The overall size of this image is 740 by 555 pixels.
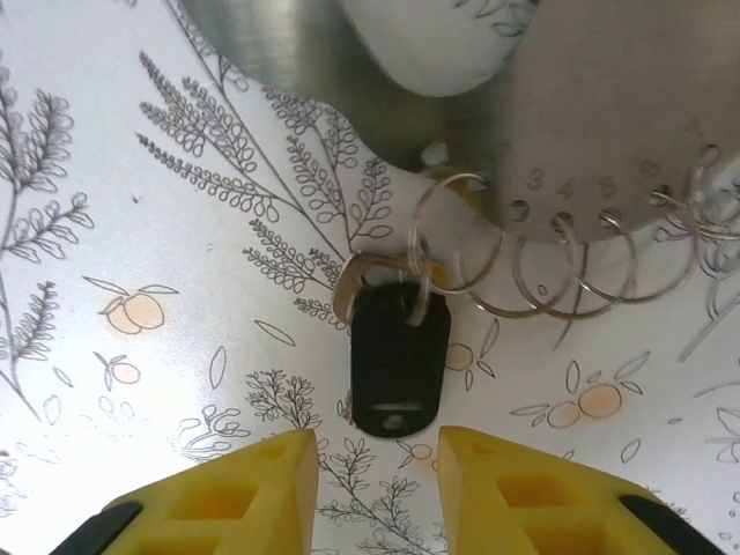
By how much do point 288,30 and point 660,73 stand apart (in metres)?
0.065

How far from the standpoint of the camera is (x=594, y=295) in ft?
0.333

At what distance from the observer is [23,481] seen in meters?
0.131

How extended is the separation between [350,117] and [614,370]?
89 millimetres

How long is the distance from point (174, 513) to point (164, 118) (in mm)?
65

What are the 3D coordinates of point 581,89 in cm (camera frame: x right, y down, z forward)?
(3.7, -3.3, 7.9)

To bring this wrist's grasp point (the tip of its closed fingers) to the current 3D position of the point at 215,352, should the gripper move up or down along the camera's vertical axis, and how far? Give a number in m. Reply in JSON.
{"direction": "up", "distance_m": 0.018}

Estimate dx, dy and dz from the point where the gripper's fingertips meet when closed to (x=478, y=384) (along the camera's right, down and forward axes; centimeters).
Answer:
(2.5, -0.8, 2.1)

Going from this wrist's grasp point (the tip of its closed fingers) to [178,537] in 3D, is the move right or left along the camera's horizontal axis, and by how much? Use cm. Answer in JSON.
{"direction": "left", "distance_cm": 2.6}

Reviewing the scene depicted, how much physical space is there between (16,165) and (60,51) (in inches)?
0.96

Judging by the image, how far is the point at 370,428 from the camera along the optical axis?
116 mm

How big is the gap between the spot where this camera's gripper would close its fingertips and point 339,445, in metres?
0.036

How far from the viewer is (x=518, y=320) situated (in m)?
0.105

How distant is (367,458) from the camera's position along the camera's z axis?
0.128m

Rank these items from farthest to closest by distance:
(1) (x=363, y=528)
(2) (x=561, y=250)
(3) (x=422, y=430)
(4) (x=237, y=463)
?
1. (1) (x=363, y=528)
2. (3) (x=422, y=430)
3. (2) (x=561, y=250)
4. (4) (x=237, y=463)

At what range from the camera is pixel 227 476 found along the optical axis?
7.1cm

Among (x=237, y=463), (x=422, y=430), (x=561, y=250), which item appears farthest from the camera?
(x=422, y=430)

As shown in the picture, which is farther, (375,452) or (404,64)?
(375,452)

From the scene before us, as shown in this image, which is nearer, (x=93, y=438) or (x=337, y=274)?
(x=337, y=274)

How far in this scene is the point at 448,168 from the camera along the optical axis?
85 millimetres

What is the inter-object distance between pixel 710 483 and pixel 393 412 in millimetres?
107

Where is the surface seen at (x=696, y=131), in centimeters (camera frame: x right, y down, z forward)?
(6.0, -2.7, 8.3)

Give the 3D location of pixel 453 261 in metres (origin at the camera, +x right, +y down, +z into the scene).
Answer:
(0.017, -0.003, 0.096)

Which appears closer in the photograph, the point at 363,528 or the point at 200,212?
the point at 200,212

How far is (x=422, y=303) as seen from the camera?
9.6 cm

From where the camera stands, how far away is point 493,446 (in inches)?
3.14
